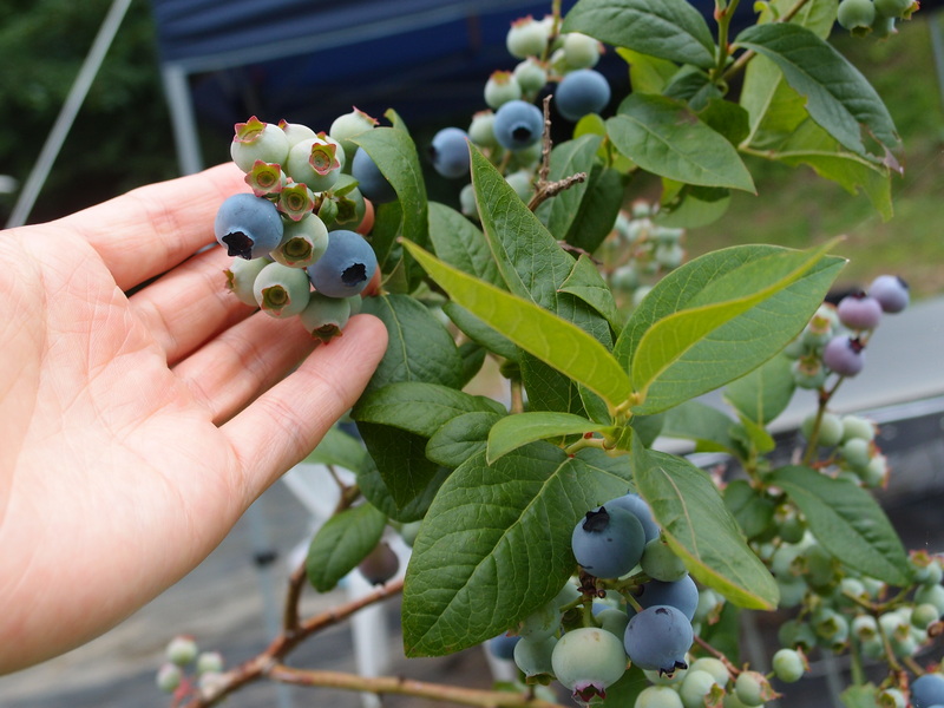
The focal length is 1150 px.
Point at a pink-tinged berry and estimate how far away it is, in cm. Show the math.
Position in the image: (257, 144)
Edge pixels: (229, 148), (287, 142)
Apparent size = √((287 - 229)² + (148 - 142)²) = 58 px
Actual size ≈ 1.4 cm
Distance = focal length · actual size / apparent size = 1150 · 1.4 / 58 = 27.8 cm
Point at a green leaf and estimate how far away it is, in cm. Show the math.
Position in the image: (533, 330)
Edge pixels: (408, 248), (628, 389)
Apparent size = √((628 - 408)² + (389 - 248)²) = 261 px
Actual size ≈ 5.1 cm
Distance = focal length · actual size / apparent size = 1150 · 5.1 / 261 = 22.5 cm
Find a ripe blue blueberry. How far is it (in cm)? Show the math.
Position in the image: (608, 542)
Edge pixels: (572, 549), (644, 535)
Apparent size = √((644 - 572)² + (549 - 535)²) = 73 px
Actual size ≈ 1.6 cm
Distance = focal length · actual size / apparent size = 1150 · 1.6 / 73 = 25.2 cm
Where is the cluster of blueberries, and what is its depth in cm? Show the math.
Position in the image: (301, 221)
Edge pixels: (299, 124), (313, 334)
Apparent size = √((313 - 299)² + (334 - 124)²) = 210 px
Actual size ≈ 5.1 cm
Distance = focal length · actual size / apparent size = 1150 · 5.1 / 210 = 27.9 cm
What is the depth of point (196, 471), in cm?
30.8
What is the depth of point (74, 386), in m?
0.34
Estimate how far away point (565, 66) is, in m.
0.38
